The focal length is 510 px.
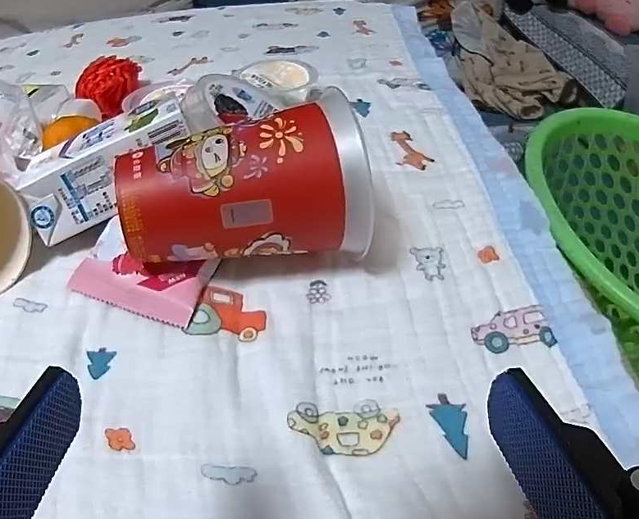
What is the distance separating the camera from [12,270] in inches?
10.34

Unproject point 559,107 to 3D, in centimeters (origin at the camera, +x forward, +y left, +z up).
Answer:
(107.7, -57.9, 35.2)

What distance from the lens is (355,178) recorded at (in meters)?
0.230

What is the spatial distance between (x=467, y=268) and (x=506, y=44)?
1.071 m

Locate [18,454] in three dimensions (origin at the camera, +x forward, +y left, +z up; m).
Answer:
(0.076, 0.054, -0.037)

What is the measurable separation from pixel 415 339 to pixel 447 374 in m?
0.025

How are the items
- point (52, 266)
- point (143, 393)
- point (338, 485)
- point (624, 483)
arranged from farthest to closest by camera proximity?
1. point (52, 266)
2. point (143, 393)
3. point (338, 485)
4. point (624, 483)

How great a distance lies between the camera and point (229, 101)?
0.316 meters

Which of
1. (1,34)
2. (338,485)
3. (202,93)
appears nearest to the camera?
(338,485)

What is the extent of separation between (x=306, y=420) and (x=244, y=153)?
0.122m

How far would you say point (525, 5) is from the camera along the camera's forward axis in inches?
47.42

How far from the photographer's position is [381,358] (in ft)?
0.780

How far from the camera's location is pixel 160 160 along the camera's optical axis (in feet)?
0.737

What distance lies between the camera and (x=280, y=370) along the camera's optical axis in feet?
0.760

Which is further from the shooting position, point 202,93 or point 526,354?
point 202,93

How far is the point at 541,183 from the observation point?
0.321 meters

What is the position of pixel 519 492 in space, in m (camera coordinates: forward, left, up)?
(0.187, -0.086, -0.099)

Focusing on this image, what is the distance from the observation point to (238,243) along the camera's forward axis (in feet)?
0.778

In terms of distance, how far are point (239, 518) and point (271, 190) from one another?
0.141 meters

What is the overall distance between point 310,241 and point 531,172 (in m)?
0.184

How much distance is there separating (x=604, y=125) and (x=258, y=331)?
369 millimetres

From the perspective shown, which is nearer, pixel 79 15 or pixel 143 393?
pixel 143 393

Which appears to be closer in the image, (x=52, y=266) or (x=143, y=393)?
(x=143, y=393)
